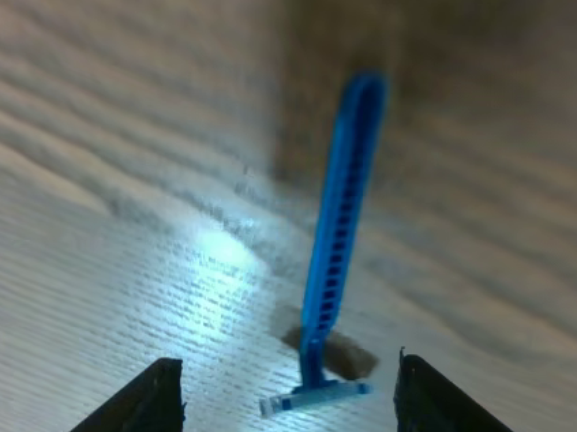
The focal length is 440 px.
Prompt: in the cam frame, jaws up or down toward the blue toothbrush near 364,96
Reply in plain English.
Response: Up, in the camera frame.

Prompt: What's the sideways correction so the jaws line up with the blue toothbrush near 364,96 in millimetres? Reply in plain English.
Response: 26 millimeters to the right, approximately.

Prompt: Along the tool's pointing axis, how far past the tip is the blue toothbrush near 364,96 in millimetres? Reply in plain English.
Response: About 62 millimeters, forward only.

